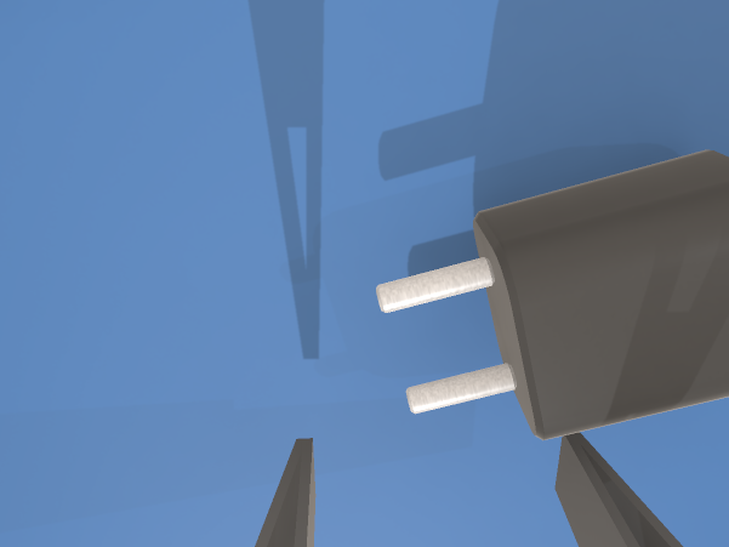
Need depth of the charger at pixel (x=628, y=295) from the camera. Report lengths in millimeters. 84 mm, roughly.
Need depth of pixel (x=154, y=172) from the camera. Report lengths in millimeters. 101 mm, roughly.
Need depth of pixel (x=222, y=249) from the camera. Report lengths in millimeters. 107 mm, roughly.
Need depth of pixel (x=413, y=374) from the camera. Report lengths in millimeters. 118 mm, roughly.
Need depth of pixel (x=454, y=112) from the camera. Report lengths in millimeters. 99 mm, roughly.
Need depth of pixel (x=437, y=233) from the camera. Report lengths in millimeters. 107 mm, roughly.
